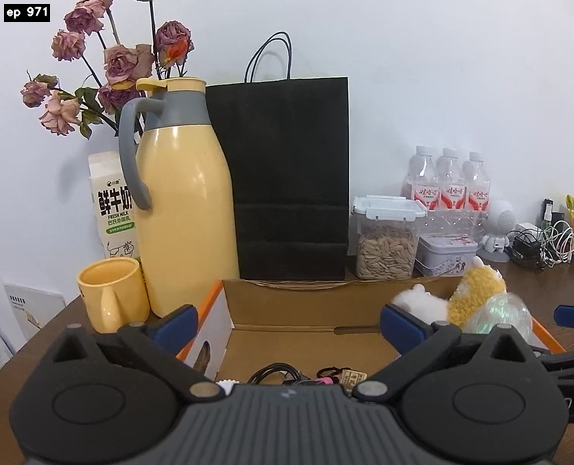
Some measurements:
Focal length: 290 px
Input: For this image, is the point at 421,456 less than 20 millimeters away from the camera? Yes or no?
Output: no
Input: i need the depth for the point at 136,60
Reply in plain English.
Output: Around 309 millimeters.
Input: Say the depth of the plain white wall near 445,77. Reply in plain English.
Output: Depth: 468 millimeters.
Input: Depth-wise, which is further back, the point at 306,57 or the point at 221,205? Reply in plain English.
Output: It would be the point at 306,57.
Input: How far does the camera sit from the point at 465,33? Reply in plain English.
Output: 428 millimeters.
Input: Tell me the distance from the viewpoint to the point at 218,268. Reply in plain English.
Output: 359 millimeters from the camera.
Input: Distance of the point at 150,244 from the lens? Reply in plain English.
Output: 325 millimeters, roughly.
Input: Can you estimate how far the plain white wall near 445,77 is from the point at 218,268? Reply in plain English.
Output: Estimated: 572 millimeters.
